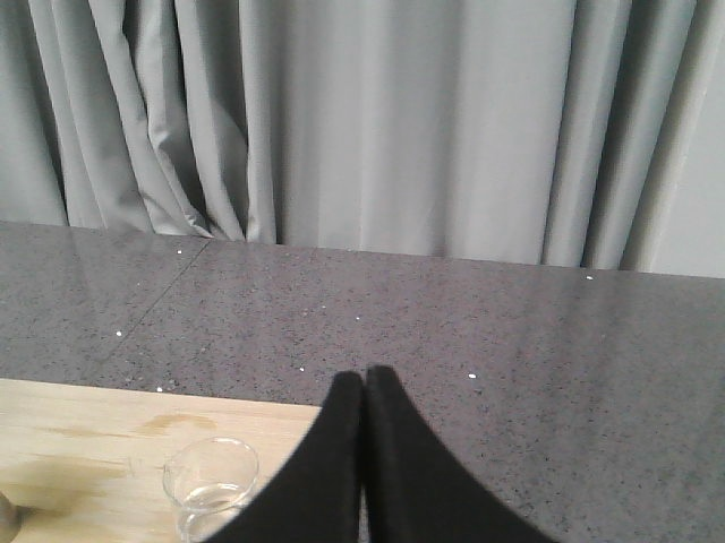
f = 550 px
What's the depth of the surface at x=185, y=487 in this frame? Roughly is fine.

Maybe 12 inches.

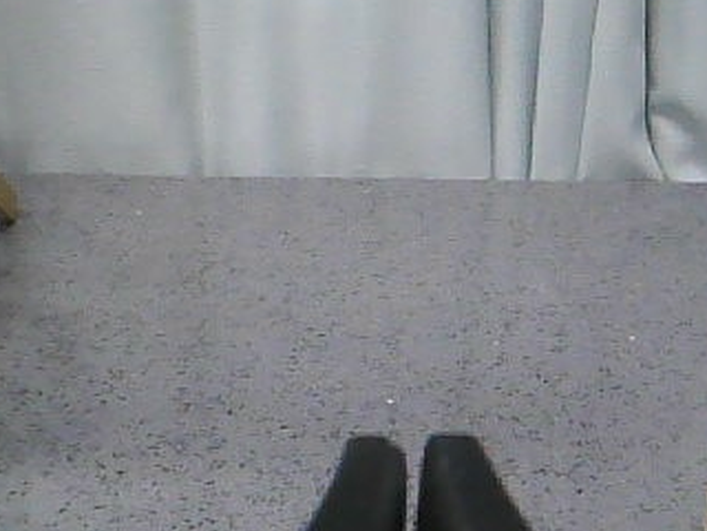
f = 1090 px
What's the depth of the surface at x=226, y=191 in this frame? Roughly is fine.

Maybe 28 inches.

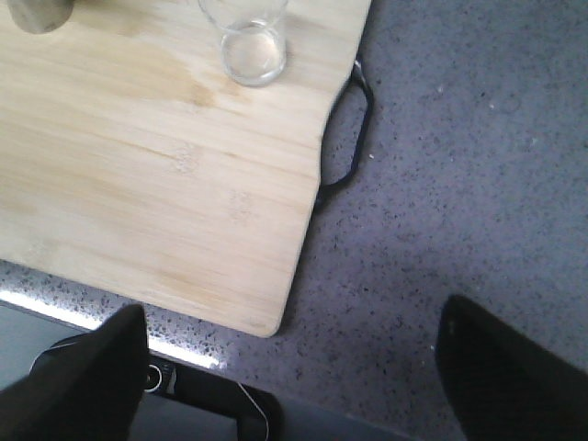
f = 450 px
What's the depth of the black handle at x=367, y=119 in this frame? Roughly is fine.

Maybe 12 inches.

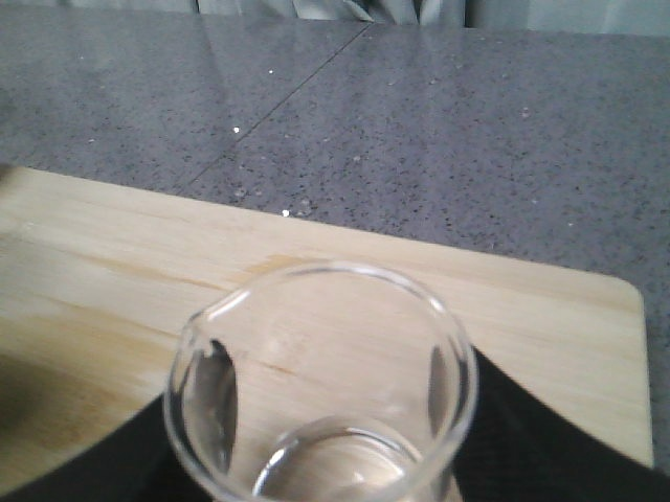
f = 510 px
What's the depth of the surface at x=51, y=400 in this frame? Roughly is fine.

Maybe 6 inches.

